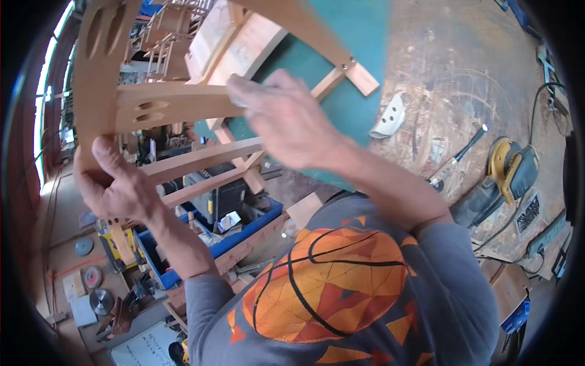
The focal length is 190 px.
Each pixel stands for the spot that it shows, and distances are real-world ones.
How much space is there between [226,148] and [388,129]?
1.095 ft

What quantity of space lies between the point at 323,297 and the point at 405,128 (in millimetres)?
384

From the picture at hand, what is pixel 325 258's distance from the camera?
0.258 metres

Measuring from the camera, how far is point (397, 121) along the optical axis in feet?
1.145

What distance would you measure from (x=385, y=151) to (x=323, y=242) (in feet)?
0.855

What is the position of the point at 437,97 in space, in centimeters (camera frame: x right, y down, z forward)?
(33.1, -18.8, 30.2)

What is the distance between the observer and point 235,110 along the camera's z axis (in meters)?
0.202

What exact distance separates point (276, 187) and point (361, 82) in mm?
1407

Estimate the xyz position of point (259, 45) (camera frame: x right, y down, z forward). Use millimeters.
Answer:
(-77, -316, 356)

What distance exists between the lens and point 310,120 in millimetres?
183

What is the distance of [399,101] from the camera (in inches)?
13.63

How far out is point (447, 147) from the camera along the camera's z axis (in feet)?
1.041

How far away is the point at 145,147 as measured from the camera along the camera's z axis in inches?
62.29

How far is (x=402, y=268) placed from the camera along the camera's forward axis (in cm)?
15.5

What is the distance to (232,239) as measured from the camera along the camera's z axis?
3.756 feet

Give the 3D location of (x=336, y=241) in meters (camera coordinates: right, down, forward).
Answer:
(0.074, 0.104, 0.296)
